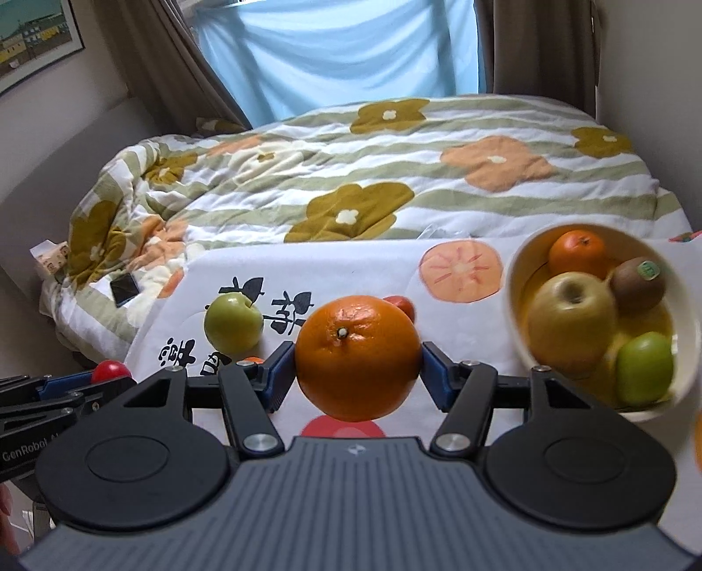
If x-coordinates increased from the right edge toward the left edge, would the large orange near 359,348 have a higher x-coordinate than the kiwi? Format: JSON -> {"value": "yes"}
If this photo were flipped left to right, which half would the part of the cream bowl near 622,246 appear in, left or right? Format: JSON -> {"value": "left"}
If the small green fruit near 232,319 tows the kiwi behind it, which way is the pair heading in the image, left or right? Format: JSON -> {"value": "left"}
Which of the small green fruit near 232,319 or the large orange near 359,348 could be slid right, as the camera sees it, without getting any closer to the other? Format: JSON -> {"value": "the large orange"}
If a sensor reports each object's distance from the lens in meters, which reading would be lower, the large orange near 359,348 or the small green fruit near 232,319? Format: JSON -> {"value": "the large orange"}
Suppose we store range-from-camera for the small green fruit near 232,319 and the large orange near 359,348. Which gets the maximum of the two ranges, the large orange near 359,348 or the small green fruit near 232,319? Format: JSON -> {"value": "the small green fruit"}
